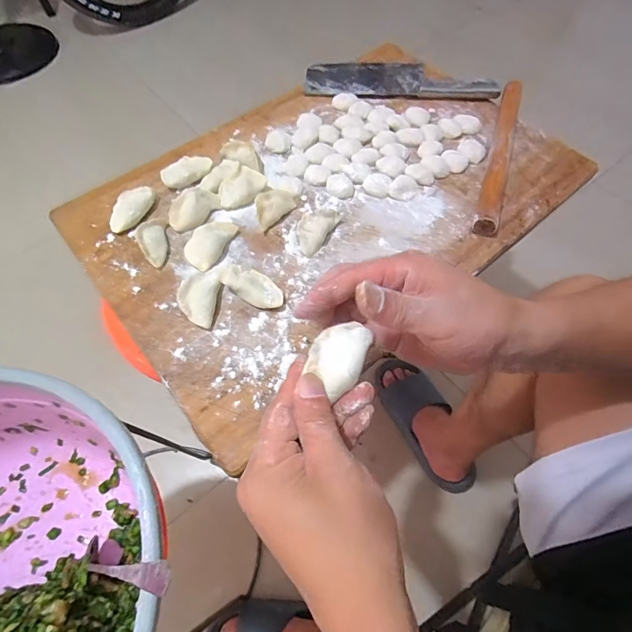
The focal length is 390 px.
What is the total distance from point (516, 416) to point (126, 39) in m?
1.937

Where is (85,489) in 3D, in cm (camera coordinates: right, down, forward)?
(-20.5, 15.4, 34.2)

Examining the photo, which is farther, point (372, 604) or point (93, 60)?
point (93, 60)

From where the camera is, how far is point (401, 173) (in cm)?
49.0

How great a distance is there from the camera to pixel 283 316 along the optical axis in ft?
1.312

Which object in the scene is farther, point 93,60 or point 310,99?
point 93,60

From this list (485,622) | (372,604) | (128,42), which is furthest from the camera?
(128,42)

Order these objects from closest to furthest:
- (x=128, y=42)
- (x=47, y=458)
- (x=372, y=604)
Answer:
(x=372, y=604) → (x=47, y=458) → (x=128, y=42)

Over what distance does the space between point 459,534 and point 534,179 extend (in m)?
0.606

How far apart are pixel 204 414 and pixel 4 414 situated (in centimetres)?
16.1

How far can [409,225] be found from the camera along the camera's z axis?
0.460m

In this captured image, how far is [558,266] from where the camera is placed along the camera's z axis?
4.083ft

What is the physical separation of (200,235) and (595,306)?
367mm

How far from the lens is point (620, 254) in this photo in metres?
1.194

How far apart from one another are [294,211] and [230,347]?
189 mm

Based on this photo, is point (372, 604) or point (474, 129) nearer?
point (372, 604)

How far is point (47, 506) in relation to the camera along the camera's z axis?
0.337 meters

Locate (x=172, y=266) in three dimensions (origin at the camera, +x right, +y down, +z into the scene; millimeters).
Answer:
(-160, -55, 429)

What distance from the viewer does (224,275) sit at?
0.395m

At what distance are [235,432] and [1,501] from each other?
0.698ft

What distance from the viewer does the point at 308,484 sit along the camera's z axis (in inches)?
7.66

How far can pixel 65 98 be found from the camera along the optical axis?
5.186 feet

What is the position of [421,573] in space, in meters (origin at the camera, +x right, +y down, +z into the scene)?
(0.179, 0.438, 0.654)
